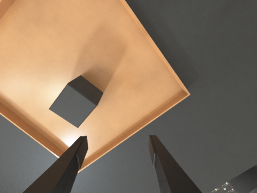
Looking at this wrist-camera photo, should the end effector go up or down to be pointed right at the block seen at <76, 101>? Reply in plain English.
It has to go up to point at the block seen at <76, 101>.
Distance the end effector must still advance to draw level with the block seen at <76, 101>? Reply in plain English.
That'd be 1.4 inches.
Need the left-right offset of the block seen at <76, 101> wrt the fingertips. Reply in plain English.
2.1 inches left or so.
